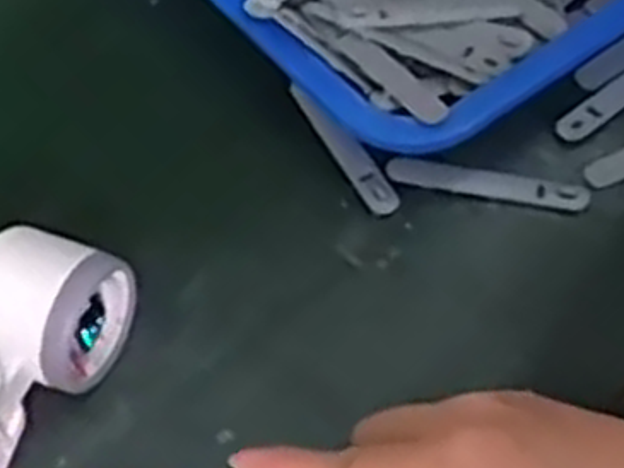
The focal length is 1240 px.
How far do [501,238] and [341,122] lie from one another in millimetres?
93

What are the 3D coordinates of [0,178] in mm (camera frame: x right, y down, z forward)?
(-150, -27, 602)

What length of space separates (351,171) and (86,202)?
0.13 m

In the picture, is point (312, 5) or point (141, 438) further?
point (312, 5)

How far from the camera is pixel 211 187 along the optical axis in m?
0.61

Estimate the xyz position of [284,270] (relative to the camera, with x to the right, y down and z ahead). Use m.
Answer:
(-0.013, 0.017, 0.573)

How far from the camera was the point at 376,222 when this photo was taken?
1.904 ft

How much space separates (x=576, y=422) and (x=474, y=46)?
249 mm

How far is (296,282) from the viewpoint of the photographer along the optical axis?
1.863 ft

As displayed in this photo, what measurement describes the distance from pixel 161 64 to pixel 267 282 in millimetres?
147

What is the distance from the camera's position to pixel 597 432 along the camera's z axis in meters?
0.40

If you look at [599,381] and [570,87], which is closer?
[599,381]

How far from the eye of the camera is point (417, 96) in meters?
0.58

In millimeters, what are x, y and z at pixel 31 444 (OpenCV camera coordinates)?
(-116, 88, 520)

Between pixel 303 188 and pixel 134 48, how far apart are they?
0.421 ft

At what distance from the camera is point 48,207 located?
592mm

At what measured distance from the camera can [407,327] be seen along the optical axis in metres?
0.55

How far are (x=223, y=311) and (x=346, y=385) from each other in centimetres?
7.2

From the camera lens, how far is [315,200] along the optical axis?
59.6 centimetres

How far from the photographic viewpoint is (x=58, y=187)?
0.60 m

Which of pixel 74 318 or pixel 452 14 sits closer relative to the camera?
pixel 74 318
